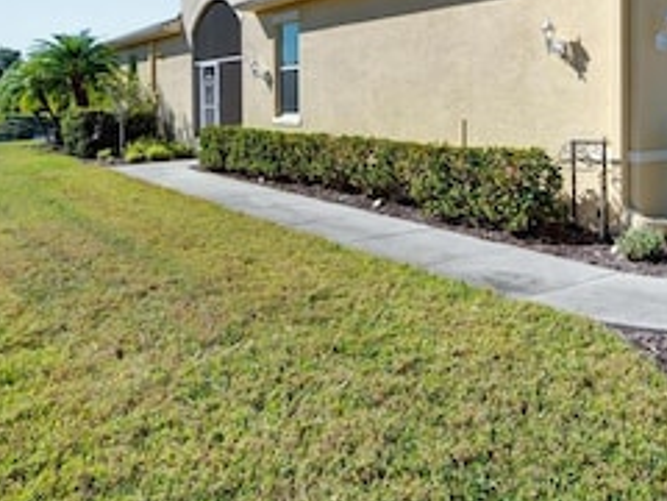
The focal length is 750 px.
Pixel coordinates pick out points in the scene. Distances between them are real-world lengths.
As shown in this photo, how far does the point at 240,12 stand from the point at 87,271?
33.6 feet

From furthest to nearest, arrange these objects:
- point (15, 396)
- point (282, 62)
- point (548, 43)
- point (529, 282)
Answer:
1. point (282, 62)
2. point (548, 43)
3. point (529, 282)
4. point (15, 396)

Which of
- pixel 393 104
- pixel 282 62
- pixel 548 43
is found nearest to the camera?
pixel 548 43

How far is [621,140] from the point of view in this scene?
7.79m

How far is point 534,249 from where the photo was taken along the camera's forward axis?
318 inches

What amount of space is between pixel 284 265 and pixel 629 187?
381 cm

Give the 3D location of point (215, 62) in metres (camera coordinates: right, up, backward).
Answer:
(-2.96, 4.92, -19.60)

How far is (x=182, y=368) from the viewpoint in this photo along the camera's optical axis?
17.0 ft

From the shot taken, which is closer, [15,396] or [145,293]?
[15,396]

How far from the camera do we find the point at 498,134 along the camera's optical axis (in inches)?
384

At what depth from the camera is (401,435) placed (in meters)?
4.03

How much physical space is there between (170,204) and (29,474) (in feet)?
27.3

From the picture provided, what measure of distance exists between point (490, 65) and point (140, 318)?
5.70 m

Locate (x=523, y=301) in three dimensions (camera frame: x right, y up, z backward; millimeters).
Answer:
(1578, -405, -6125)

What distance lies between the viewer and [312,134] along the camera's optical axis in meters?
13.2

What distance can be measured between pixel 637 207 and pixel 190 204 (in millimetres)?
6874

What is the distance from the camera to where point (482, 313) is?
5.86m

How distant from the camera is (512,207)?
857cm

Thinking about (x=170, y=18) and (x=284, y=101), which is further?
(x=170, y=18)

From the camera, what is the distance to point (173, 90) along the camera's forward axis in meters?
22.2

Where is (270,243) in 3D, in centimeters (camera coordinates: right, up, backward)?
(-65, 14, -883)

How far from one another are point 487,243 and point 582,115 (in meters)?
1.88

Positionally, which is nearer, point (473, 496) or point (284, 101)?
point (473, 496)
